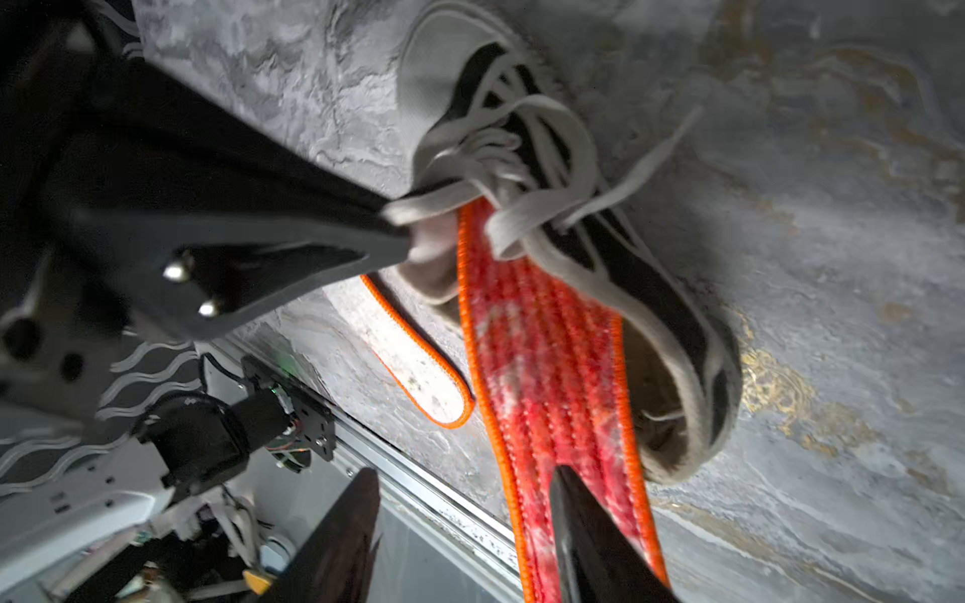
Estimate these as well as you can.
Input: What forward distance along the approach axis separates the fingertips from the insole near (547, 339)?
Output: 0.052 metres
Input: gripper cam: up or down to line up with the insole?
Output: up
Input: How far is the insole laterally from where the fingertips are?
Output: right 0.031 metres
